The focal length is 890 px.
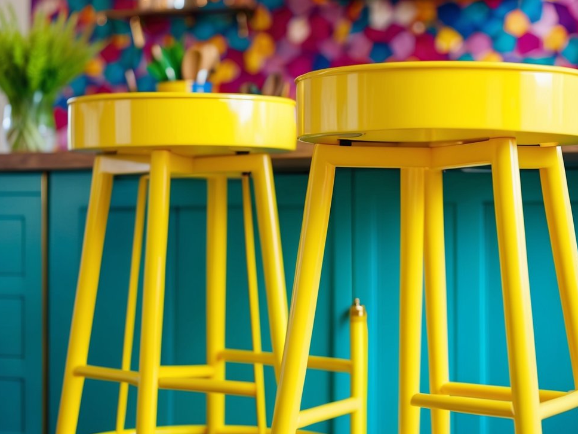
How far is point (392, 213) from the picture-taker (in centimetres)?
202

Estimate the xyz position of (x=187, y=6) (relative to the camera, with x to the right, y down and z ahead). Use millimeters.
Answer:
(-336, -694, 2964)

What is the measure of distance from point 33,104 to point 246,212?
97cm

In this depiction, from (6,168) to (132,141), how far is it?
2.49 ft

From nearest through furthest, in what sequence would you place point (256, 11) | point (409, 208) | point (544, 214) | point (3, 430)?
1. point (409, 208)
2. point (544, 214)
3. point (3, 430)
4. point (256, 11)

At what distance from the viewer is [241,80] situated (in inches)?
116

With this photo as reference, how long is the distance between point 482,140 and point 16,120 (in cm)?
165

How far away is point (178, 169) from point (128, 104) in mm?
157

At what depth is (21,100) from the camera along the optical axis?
8.52 feet

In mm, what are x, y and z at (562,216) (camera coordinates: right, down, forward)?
(435, -1, 1405)

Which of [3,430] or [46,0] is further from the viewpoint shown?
[46,0]

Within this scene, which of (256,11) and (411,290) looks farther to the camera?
(256,11)

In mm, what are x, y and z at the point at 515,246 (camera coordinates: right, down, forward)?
(327, 43, 1278)

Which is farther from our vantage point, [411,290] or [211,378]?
[211,378]

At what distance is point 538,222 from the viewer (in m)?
1.92

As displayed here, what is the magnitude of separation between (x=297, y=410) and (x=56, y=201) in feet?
3.77

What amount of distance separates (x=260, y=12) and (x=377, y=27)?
0.41 meters

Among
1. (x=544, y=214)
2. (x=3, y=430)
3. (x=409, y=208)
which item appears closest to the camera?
(x=409, y=208)

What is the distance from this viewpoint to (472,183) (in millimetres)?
1953

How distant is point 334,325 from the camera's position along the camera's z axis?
2.04 metres

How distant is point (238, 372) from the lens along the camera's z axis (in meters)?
2.16

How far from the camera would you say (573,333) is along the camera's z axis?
4.64ft

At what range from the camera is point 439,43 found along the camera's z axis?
2701 mm
